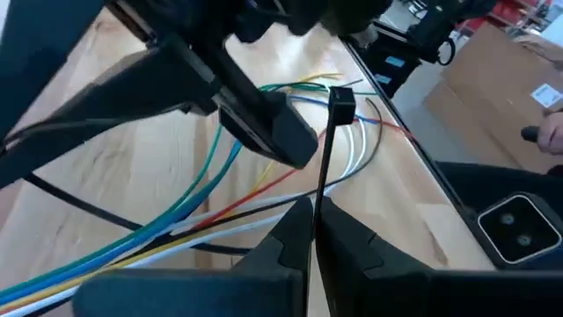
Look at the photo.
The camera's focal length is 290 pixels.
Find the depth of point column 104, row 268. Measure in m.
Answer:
approximately 0.12 metres
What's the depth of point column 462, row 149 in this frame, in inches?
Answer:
approximately 86 inches
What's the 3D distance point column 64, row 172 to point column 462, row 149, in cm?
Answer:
approximately 254 centimetres
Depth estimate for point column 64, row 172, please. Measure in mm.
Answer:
approximately 148 millimetres
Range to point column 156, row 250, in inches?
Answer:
approximately 5 inches
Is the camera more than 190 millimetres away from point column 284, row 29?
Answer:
yep
